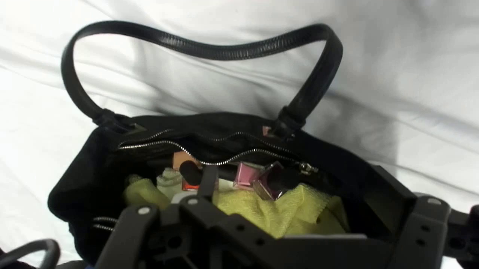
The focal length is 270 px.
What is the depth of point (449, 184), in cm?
28.6
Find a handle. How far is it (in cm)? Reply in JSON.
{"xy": [224, 50], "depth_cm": 27.5}
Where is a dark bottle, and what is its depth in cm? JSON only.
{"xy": [270, 182], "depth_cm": 28.3}
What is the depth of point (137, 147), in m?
0.28
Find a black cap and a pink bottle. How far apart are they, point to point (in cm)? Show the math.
Black cap: at (191, 172), depth: about 27.8 cm
Pink bottle: at (246, 175), depth: about 29.0 cm
Gap in the image plane: about 5.7 cm
Depth gap = 29.0 - 27.8 = 1.2 cm
Total distance = sqrt(gap in the image plane^2 + depth gap^2) = sqrt(5.7^2 + 1.2^2) = 5.8 cm
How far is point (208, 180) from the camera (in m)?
0.14
